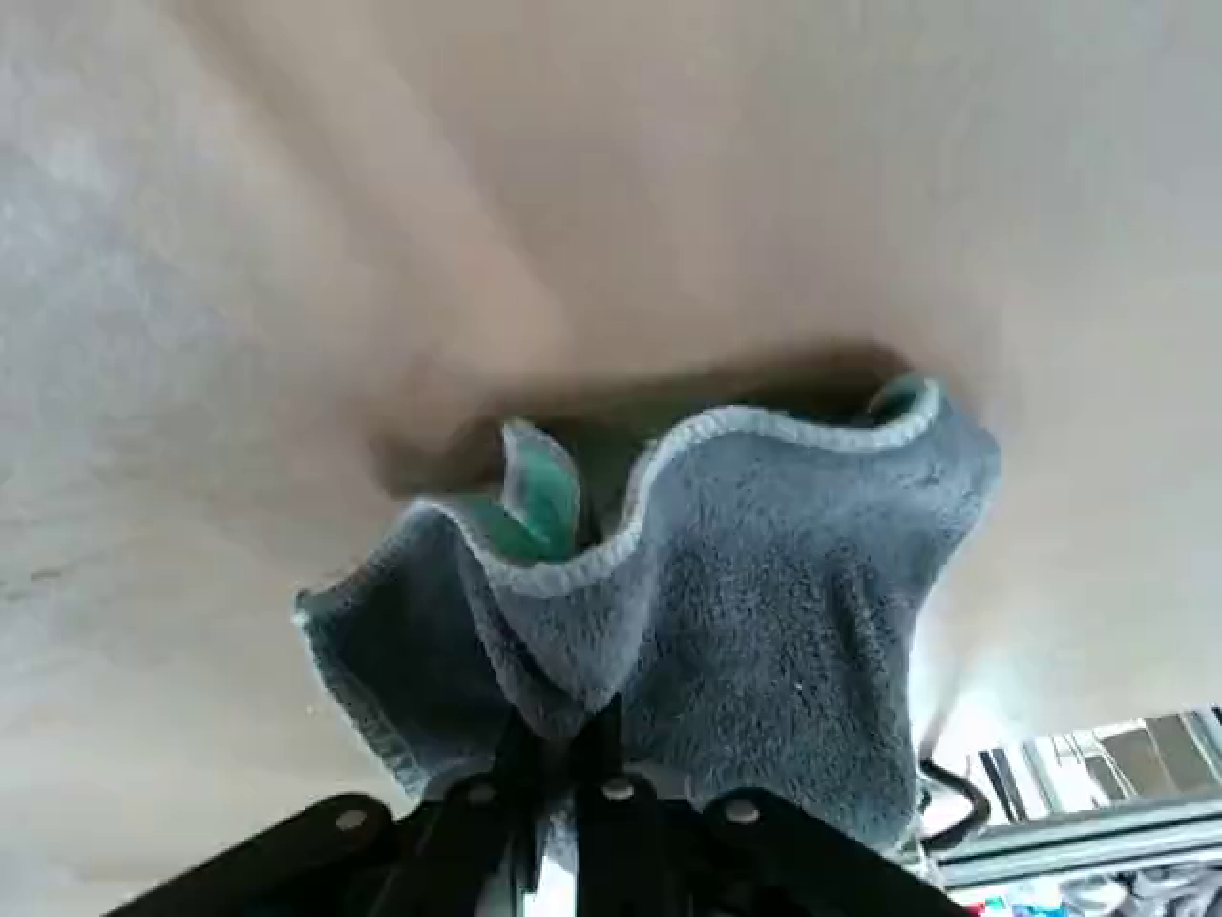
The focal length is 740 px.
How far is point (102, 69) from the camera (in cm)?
8.8
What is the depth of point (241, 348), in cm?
12.7
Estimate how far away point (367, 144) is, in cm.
10.0
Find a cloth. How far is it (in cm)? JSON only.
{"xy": [749, 600], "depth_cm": 14.7}
